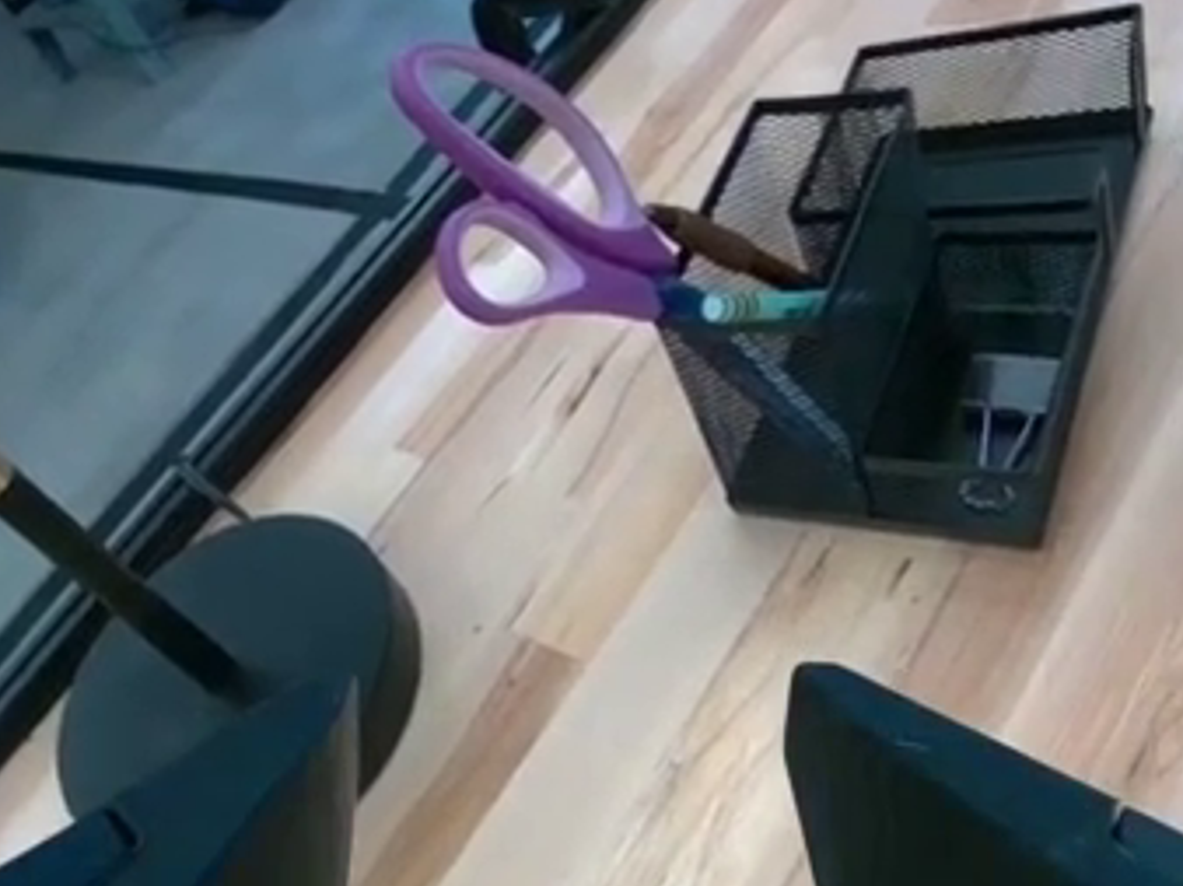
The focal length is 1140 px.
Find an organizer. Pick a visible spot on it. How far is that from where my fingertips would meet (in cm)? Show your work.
Where the fingertips would meet: pixel (581, 724), depth: about 11.0 cm
Organizer: pixel (1034, 113), depth: about 46.6 cm
Forward = object depth - fingertip depth = 46.6 - 11.0 = 35.6 cm
Right of the fingertips: about 22.1 cm
Down from the fingertips: about -19.0 cm
Straight-line distance = sqrt(forward^2 + right^2 + down^2) = sqrt(35.6^2 + 22.1^2 + (-19.0)^2) = 46.0 cm
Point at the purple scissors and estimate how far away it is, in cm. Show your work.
Location: (603, 257)
Edge pixels: (438, 246), (606, 145)
Apparent span = sqrt((606 - 438)^2 + (246 - 145)^2) = 196 px
True span: about 5.7 cm
Depth = focal length * true span / apparent span = 1140 * 5.7 / 196 = 33.2 cm
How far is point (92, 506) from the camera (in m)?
2.183
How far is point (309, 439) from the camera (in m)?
0.544
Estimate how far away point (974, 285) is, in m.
0.402
